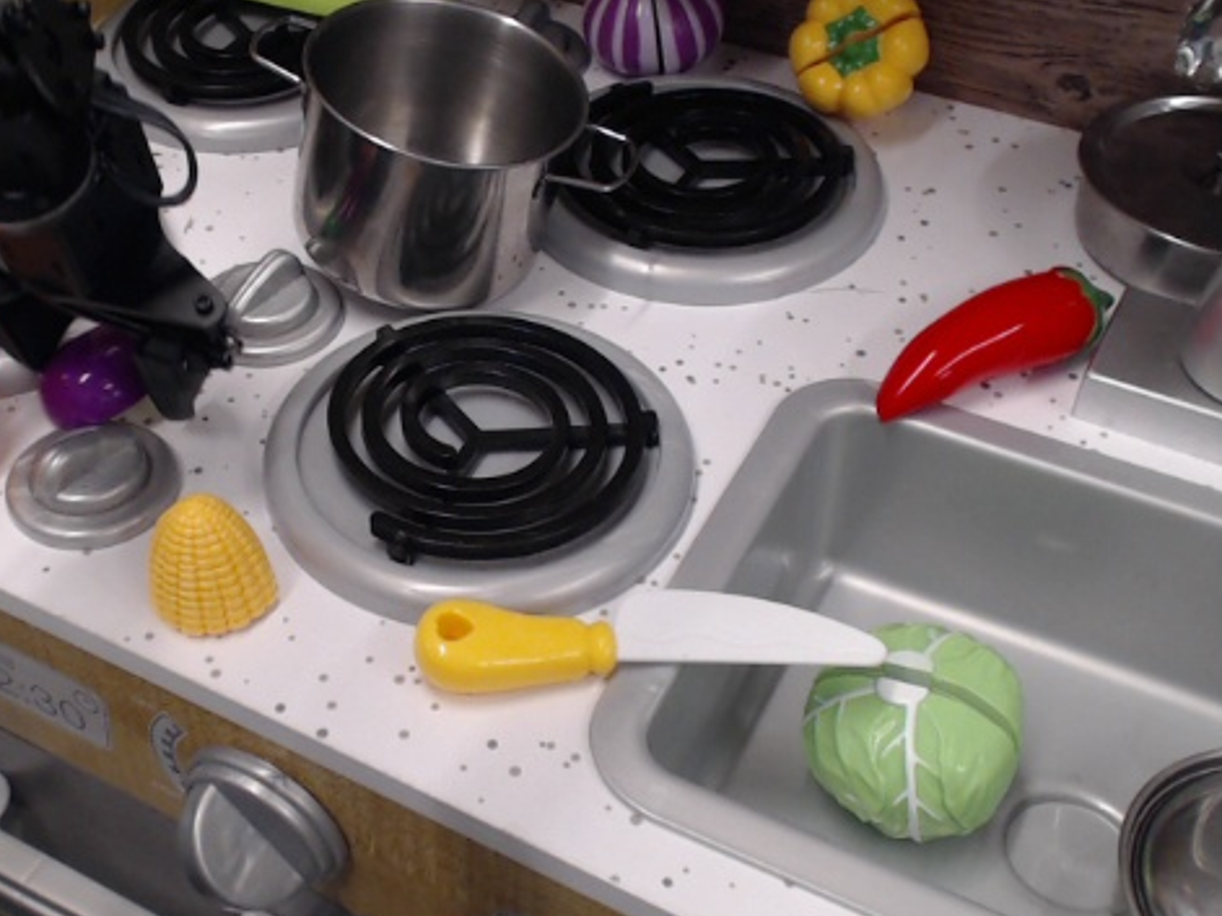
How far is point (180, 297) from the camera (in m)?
0.450
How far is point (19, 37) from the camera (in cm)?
35.9
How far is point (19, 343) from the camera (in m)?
0.502
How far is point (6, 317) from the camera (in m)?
0.489
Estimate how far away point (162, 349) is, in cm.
46.0
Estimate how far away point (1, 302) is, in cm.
48.0
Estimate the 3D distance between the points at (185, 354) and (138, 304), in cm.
2.3
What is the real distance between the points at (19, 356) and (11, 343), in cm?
1.0
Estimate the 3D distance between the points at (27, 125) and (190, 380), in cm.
10.7
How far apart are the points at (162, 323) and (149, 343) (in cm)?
0.7
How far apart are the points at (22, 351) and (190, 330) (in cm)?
7.4
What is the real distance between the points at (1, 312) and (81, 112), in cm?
10.4
